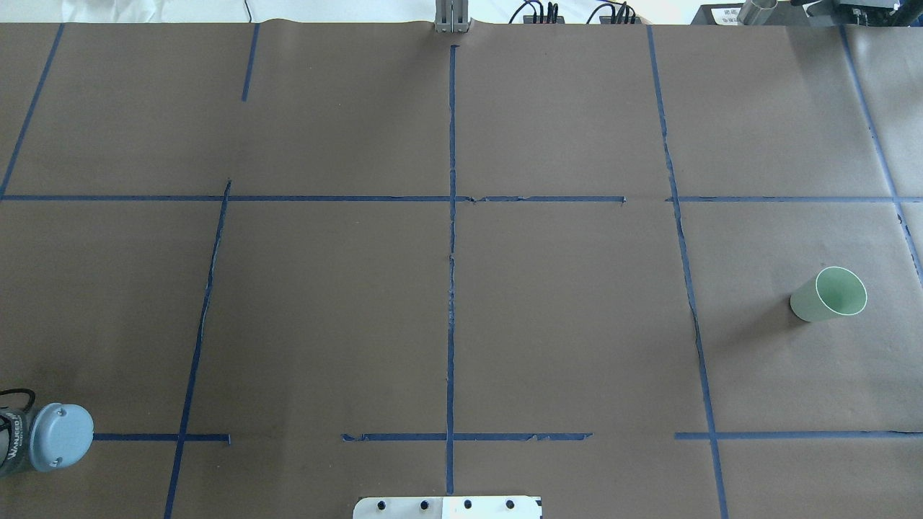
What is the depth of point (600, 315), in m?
0.82
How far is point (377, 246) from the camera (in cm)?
86.3
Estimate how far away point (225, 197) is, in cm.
89.5
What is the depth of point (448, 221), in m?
0.88
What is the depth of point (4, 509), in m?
0.71
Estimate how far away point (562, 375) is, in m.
0.79
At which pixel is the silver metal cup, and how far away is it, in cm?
(753, 12), 107.7 cm
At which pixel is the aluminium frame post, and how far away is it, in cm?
(451, 16), 99.1 cm
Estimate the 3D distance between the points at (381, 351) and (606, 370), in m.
0.36
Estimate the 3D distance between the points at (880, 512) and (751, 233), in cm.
44.7
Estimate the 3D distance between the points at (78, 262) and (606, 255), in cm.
89.2
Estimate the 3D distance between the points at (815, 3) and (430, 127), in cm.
98.8
